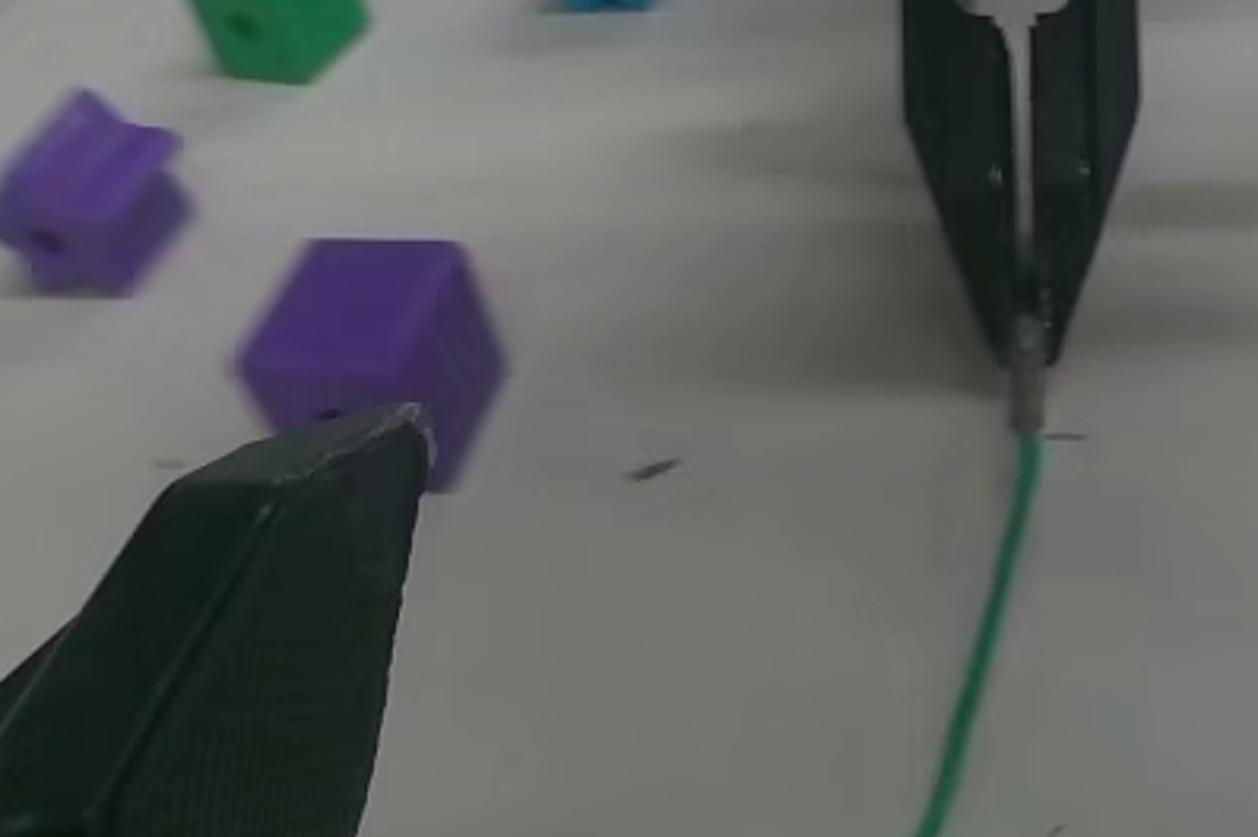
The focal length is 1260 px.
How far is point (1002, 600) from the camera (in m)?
0.165
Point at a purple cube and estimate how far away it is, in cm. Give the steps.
Location: (378, 324)
Edges: (275, 302), (497, 387)
Apparent span = sqrt((497 - 275)^2 + (387 - 302)^2) = 238 px
Physical span: about 3.7 cm
Distance from the camera = focal length * physical span / apparent span = 1260 * 3.7 / 238 = 19.6 cm
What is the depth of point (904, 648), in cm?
16.2
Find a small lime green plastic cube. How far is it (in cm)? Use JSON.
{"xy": [280, 7], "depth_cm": 29.0}
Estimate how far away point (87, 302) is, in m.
0.246
